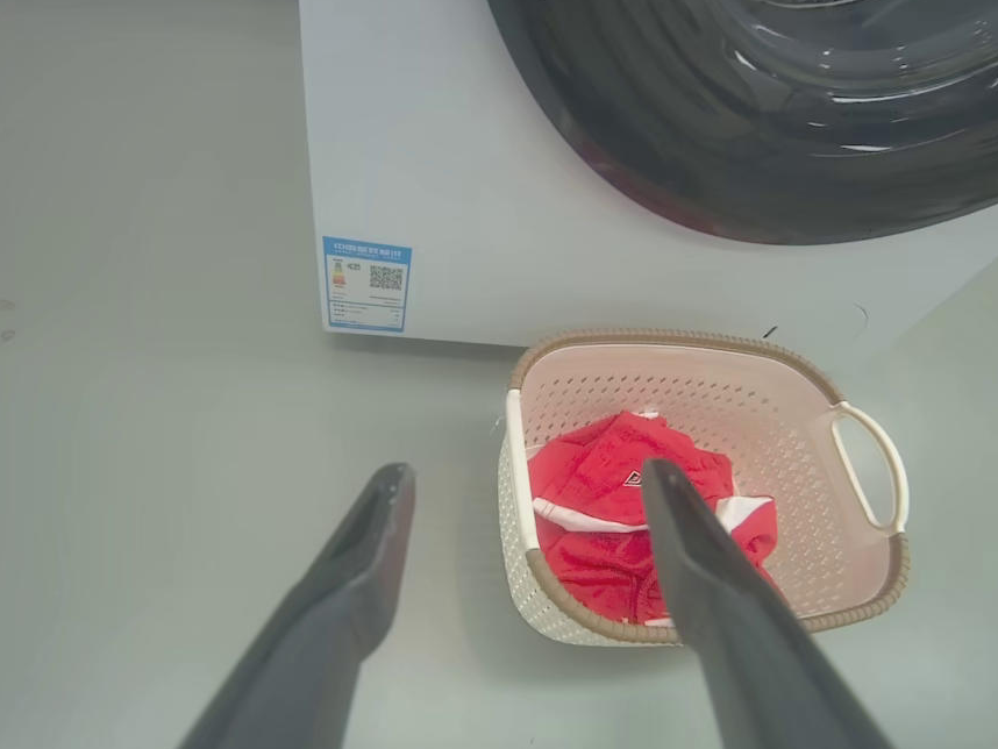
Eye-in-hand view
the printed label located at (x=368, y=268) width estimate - 7 cm
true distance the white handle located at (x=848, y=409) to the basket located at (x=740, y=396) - 9 cm
